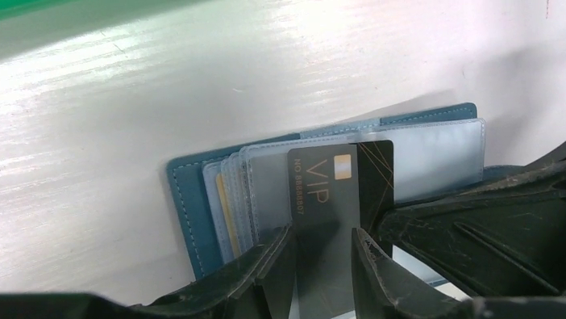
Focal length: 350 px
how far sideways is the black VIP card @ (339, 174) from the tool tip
0.8 centimeters right
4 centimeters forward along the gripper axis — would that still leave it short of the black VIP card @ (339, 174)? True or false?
false
